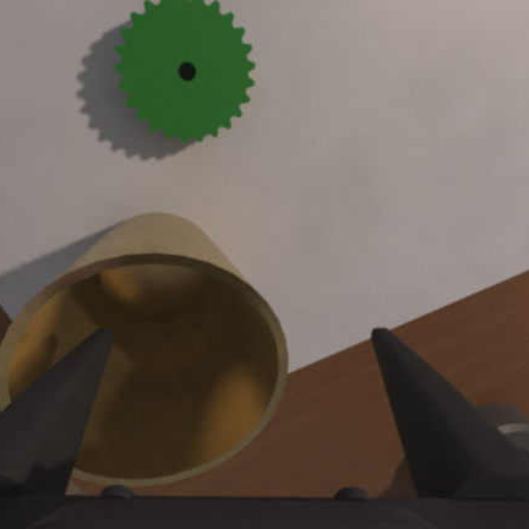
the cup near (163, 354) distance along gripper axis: 4 cm
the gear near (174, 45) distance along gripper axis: 7 cm
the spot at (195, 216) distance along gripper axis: 7 cm
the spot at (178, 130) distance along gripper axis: 6 cm
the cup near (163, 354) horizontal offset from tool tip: left: 3 cm
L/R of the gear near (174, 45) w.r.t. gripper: left
